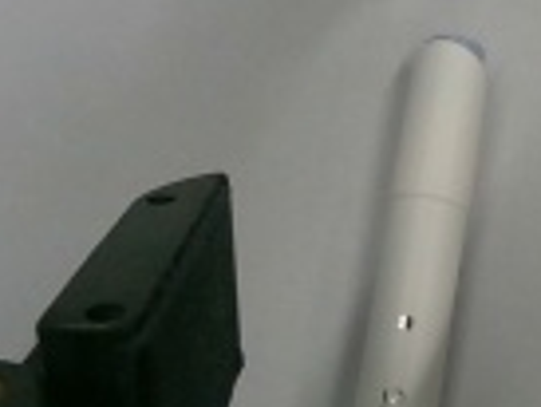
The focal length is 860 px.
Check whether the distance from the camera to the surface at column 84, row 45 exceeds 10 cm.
yes
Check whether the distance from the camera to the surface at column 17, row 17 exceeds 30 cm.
no
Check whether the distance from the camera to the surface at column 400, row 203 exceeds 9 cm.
yes
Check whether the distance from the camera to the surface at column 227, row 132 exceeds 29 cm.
no
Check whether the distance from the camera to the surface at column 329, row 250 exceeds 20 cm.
no
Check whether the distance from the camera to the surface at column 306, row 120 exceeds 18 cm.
no
